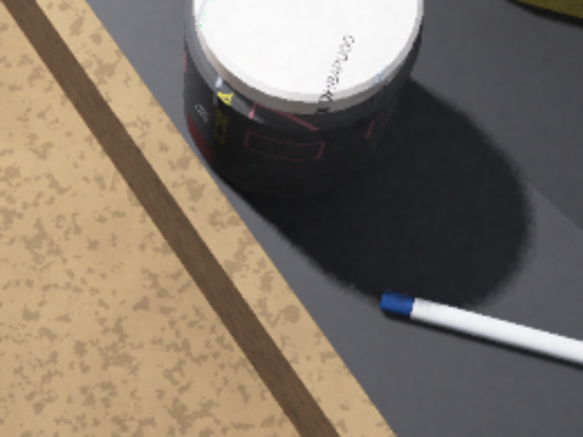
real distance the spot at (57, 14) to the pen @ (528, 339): 0.205 m
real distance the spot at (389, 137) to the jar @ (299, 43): 0.110 m
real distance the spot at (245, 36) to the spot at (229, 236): 0.063 m
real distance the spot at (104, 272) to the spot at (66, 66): 0.079 m
